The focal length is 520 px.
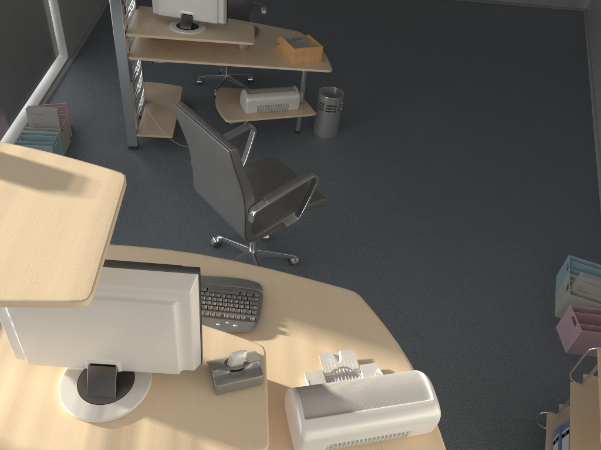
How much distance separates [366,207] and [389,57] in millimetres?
2855

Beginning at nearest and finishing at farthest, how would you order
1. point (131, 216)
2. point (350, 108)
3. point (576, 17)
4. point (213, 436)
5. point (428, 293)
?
point (213, 436) → point (428, 293) → point (131, 216) → point (350, 108) → point (576, 17)

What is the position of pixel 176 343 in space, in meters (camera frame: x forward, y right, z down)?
(1.36, -0.32, 0.31)

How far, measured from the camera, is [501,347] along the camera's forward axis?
9.36ft

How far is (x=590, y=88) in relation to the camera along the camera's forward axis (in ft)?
19.0

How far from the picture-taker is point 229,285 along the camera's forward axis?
199cm

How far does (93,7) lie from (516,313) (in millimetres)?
5318

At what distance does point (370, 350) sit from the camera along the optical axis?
1846 millimetres

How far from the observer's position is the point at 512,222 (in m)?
3.74

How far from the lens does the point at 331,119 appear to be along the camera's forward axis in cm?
426

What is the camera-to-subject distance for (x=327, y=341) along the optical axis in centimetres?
185

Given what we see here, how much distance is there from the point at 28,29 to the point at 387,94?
3.19 metres

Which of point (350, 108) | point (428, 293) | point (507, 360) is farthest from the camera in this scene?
point (350, 108)

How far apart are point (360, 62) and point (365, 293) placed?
134 inches

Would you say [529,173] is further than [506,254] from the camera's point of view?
Yes

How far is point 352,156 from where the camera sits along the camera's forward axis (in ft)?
13.8

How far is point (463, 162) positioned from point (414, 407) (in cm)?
314

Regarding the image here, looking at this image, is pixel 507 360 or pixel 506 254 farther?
pixel 506 254

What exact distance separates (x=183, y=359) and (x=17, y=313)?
1.41 feet

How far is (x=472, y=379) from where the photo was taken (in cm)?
267

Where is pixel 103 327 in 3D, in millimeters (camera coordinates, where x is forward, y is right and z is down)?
(1320, -499, 261)

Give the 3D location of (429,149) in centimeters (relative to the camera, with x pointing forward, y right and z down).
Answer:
(441, 110, -64)
